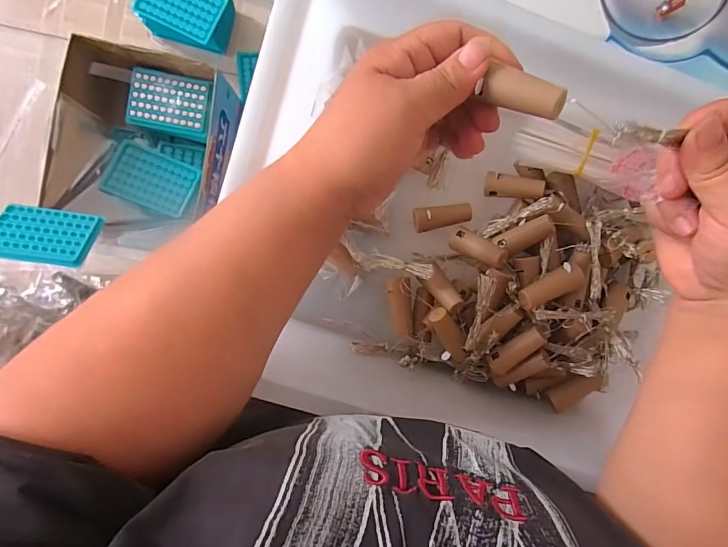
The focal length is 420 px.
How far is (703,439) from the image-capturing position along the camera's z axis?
22.2 centimetres

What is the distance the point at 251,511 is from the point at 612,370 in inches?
12.95

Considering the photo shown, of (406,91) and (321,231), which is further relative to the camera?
(321,231)

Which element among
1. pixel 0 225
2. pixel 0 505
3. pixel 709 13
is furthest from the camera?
pixel 0 225

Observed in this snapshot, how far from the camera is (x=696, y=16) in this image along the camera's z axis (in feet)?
1.04

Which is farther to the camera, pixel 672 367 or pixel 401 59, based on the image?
pixel 672 367

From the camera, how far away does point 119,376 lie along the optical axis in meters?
0.21

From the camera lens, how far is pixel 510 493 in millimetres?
211

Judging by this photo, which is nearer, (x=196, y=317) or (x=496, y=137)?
(x=196, y=317)

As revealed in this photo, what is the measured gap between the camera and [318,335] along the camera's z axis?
0.37 meters

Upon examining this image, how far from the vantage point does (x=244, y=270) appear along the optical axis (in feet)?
0.70

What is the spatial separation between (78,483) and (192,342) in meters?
0.07

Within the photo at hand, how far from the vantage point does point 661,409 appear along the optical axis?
24.4 centimetres

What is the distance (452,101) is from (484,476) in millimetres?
197

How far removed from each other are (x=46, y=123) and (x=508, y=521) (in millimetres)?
825

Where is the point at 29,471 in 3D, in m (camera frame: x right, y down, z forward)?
(-0.136, 0.081, 0.189)

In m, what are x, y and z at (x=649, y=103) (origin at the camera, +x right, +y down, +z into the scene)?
(0.193, -0.115, 0.263)

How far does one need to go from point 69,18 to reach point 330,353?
875 mm

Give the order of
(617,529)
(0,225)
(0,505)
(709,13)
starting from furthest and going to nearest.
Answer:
1. (0,225)
2. (709,13)
3. (617,529)
4. (0,505)

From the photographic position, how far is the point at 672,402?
239 millimetres

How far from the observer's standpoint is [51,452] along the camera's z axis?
0.663 feet

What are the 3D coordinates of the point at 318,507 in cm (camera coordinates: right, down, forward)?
(-1.8, 9.7, 17.7)

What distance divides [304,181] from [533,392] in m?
0.29
